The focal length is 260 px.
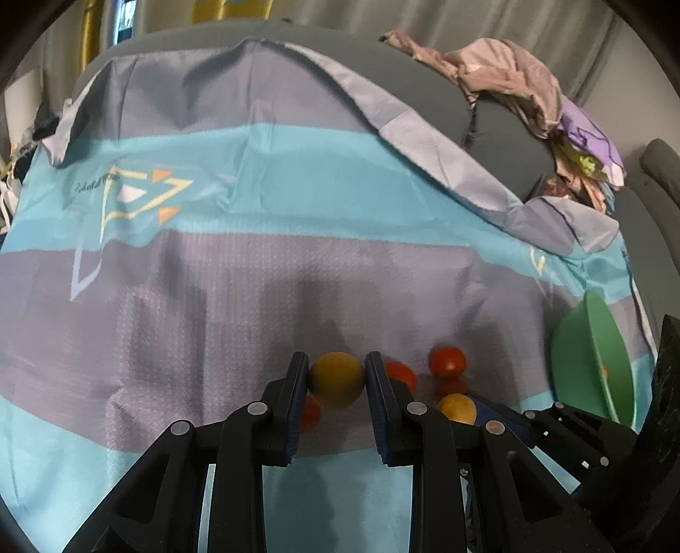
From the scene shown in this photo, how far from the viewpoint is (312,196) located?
0.28 m

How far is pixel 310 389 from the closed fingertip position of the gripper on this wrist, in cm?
2.4

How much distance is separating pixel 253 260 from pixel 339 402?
127 mm

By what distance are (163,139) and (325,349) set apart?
1.287 feet

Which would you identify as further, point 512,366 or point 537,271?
point 537,271

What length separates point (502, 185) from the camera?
1.233ft

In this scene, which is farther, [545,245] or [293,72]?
[545,245]

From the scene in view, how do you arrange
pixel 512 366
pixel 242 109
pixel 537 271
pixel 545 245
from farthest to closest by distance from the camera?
pixel 545 245 → pixel 537 271 → pixel 242 109 → pixel 512 366

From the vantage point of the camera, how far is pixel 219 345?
0.549 ft

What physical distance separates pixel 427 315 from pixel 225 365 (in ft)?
0.55

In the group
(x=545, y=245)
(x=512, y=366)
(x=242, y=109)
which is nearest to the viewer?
(x=512, y=366)

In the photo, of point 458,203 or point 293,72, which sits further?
point 458,203

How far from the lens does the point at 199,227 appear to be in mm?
184

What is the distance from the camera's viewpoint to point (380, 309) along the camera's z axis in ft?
0.69

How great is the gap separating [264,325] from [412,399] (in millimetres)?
126

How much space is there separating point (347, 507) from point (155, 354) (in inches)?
6.30

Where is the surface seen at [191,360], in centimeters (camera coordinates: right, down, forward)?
(-9.9, 4.6, 15.2)

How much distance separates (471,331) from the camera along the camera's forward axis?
0.684 feet

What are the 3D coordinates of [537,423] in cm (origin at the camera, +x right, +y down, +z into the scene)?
(11.5, 7.6, 10.5)

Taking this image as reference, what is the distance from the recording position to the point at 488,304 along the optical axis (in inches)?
8.46

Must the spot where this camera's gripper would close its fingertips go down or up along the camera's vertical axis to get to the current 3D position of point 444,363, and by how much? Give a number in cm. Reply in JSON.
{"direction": "down", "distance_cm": 2.2}

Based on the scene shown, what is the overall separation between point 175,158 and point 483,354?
1.371ft

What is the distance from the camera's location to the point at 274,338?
0.593 feet

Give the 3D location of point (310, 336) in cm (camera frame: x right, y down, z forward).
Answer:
(-2.1, 3.3, 18.8)

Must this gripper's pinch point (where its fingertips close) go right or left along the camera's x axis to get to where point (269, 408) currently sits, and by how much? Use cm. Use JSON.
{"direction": "left", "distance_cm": 2.2}

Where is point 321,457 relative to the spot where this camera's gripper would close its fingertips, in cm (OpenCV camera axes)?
(-1.1, 7.5, 1.7)

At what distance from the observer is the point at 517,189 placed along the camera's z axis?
0.44 m
